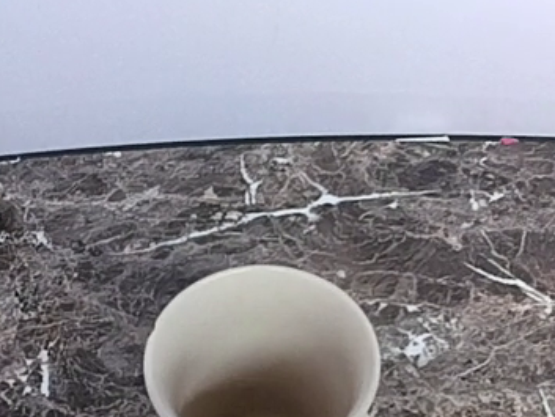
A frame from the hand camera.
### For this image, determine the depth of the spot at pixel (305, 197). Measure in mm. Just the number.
480

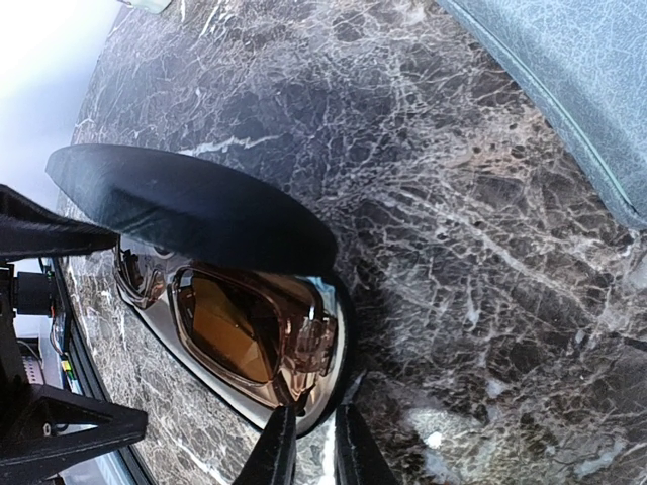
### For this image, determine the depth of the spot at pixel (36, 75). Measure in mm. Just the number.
409

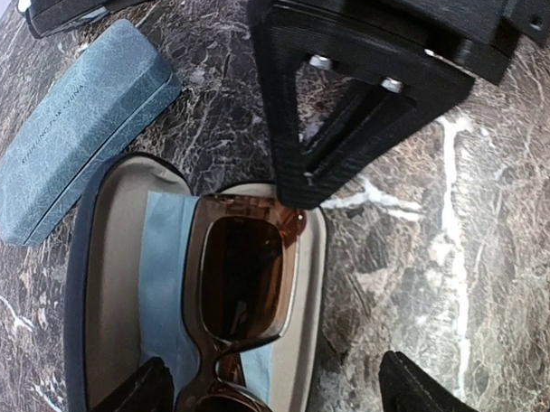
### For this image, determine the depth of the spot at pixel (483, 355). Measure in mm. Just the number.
115

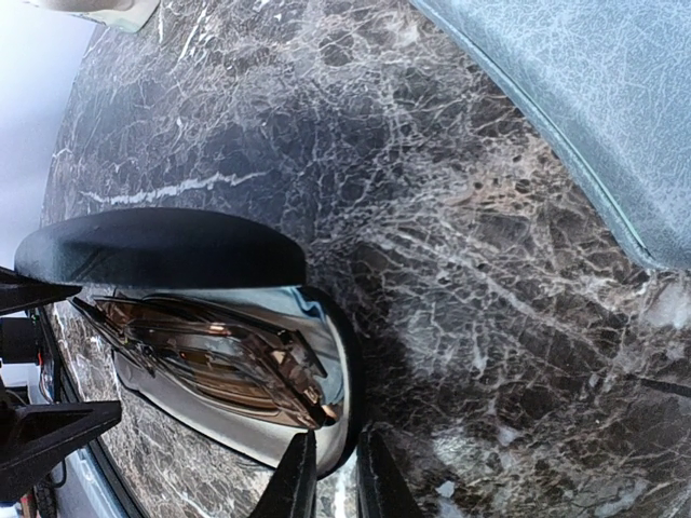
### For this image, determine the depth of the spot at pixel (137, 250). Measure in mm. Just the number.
67

